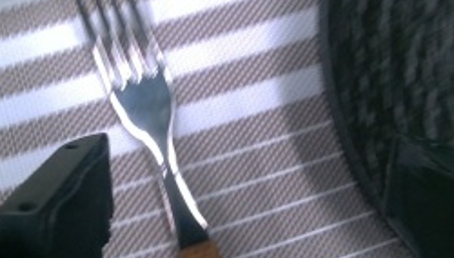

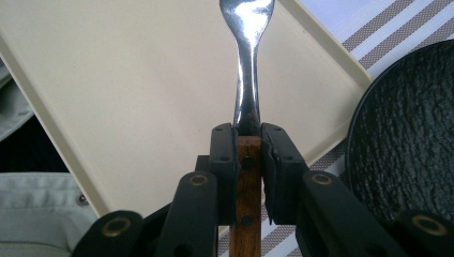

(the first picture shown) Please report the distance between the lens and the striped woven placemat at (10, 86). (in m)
0.148 m

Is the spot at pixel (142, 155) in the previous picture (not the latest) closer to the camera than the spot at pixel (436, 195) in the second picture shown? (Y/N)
Y

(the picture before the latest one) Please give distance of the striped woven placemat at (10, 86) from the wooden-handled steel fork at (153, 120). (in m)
0.057 m

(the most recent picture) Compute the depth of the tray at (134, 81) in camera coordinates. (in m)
0.238 m

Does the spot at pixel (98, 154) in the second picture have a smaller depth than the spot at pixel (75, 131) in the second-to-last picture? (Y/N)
N

